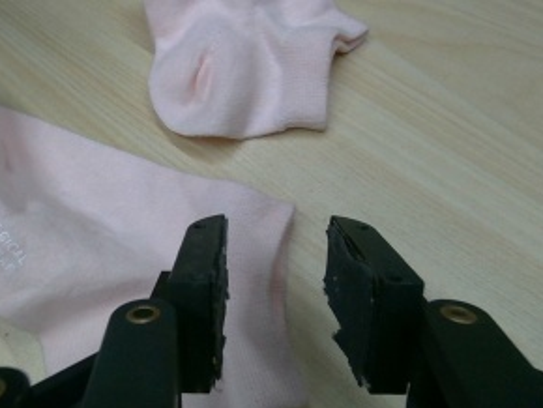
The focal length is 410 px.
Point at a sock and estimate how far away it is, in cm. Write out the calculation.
Location: (244, 51)
Edges: (152, 69), (328, 69)
Apparent span = 328 - 152 = 176 px
Actual span ~ 6.8 cm
Distance = focal length * actual span / apparent span = 410 * 6.8 / 176 = 15.8 cm
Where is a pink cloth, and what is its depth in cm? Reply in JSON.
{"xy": [57, 218], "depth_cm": 13.7}
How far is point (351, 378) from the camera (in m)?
0.119
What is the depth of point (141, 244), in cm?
13.8
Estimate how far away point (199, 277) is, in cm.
7.2
